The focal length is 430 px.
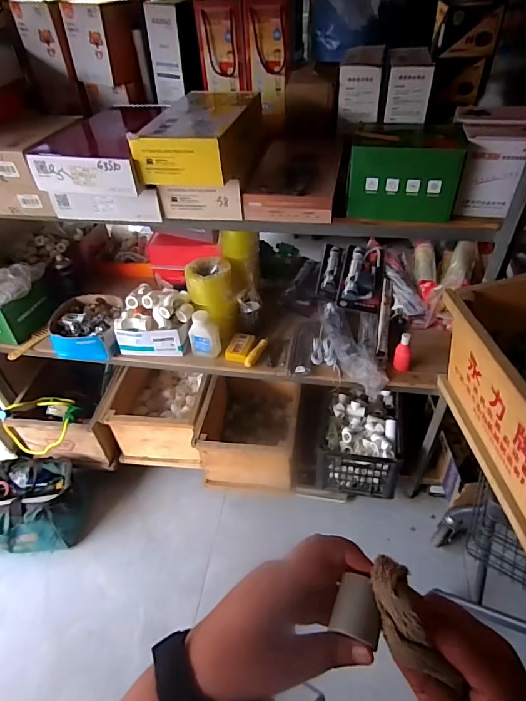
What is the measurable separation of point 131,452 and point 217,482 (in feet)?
1.111

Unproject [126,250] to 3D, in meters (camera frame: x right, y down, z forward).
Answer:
(-0.520, -0.380, 1.663)

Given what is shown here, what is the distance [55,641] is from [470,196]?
158.0cm

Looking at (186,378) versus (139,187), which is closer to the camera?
(139,187)

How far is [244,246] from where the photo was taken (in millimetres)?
1314

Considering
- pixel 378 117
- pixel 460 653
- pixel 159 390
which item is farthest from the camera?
pixel 159 390

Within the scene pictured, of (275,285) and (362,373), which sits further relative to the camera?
(275,285)

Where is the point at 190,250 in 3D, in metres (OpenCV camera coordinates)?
(-0.256, -0.353, 1.531)

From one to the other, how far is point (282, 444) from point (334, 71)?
3.392 feet

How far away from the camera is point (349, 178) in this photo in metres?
0.841

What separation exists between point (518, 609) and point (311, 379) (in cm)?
74.5

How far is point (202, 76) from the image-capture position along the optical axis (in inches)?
46.52

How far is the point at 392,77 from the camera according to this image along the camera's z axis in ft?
3.389

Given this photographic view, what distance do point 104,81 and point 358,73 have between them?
0.657 metres

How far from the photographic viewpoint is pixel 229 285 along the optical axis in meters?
1.284

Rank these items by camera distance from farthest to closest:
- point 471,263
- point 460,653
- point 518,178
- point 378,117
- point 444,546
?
1. point 471,263
2. point 444,546
3. point 378,117
4. point 518,178
5. point 460,653

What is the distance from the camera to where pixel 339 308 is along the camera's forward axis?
55.13 inches

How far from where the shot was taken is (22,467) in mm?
1596

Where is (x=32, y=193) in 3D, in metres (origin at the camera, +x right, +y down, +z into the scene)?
(-0.493, -0.335, 0.936)

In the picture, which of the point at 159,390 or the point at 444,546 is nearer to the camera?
the point at 444,546

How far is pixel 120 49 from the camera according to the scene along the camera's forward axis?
1.117 metres

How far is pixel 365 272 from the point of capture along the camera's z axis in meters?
1.494

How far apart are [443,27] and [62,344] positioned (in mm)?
1320
